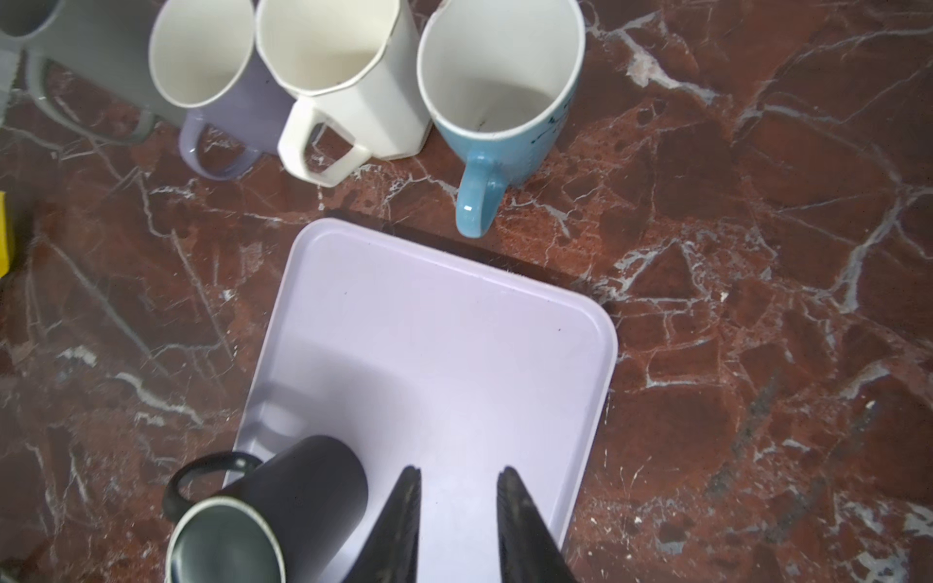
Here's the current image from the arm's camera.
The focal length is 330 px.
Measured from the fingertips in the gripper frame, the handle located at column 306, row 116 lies 0.081 metres left, 0.088 metres up and 0.147 metres forward.
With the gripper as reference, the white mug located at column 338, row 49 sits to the left.
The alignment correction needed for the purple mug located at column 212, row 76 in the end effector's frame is 0.182 metres left and 0.114 metres up.
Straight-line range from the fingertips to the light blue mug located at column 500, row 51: 0.214 metres.
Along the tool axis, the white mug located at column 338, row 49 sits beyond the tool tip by 0.195 metres.
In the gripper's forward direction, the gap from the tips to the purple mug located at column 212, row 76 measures 0.236 metres.
